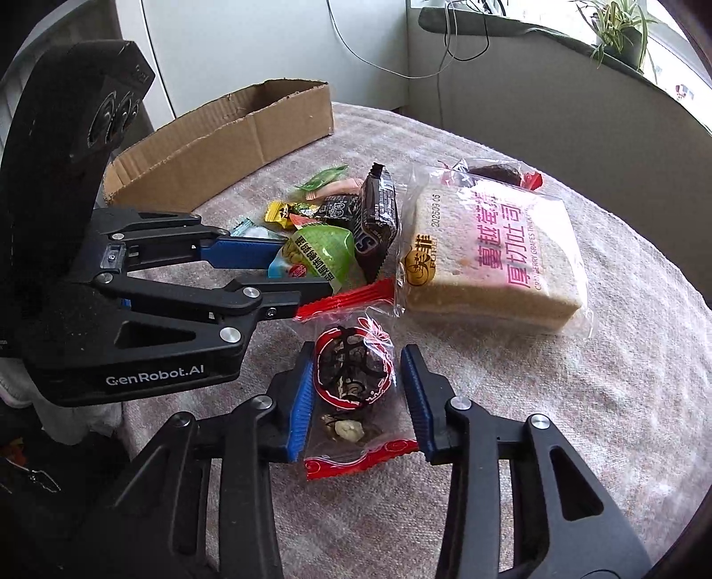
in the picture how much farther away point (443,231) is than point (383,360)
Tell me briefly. About 0.029 meters.
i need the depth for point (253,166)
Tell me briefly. It's 0.242 meters away.
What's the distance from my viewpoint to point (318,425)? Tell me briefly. Somewhere near 0.097 meters.
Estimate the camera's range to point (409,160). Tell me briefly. About 0.240 meters from the camera.
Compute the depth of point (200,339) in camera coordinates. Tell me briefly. Estimated at 0.073 meters.
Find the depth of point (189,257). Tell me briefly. 0.129 meters.
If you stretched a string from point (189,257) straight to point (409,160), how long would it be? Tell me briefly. I'd say 0.206 meters.
